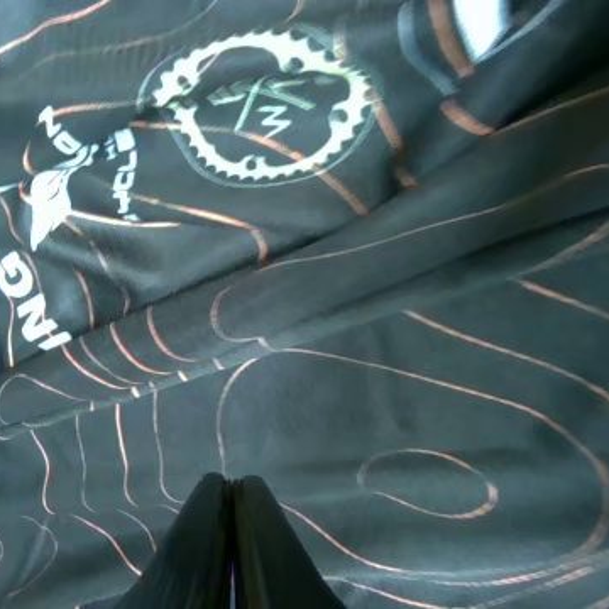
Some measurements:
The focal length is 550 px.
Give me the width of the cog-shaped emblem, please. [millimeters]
~36 millimeters
